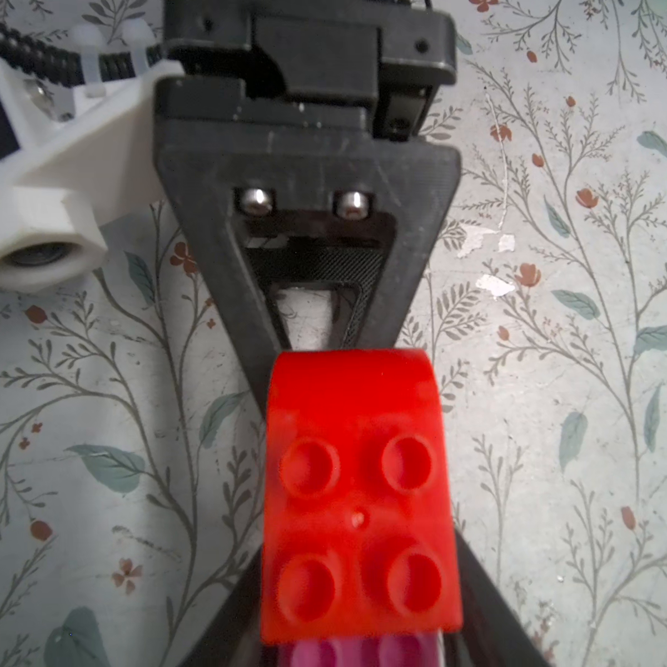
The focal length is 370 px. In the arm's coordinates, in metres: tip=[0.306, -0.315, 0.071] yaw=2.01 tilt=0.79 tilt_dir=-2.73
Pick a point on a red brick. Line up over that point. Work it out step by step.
Red brick: pixel (357, 490)
Spot straight below the gripper: (360, 542)
Offset right in the image ≈ -0.002 m
Offset up in the image ≈ 0.014 m
Image right, in the arm's axes = (cos(yaw), sin(yaw)) = (cos(2.01), sin(2.01)) = (-0.425, 0.905)
Image up, in the arm's axes = (-sin(yaw), cos(yaw)) = (-0.905, -0.425)
Move = offset right × image right + offset up × image up = -0.002 × (-0.425, 0.905) + 0.014 × (-0.905, -0.425) = (-0.012, -0.008) m
Goal = tip + move = (0.306, -0.315) + (-0.012, -0.008) = (0.294, -0.323) m
Distance to move = √((-0.012)² + (-0.008)²) = 0.014 m
Lined up to begin with (within 0.02 m)? 0.014 < 0.02, so yes
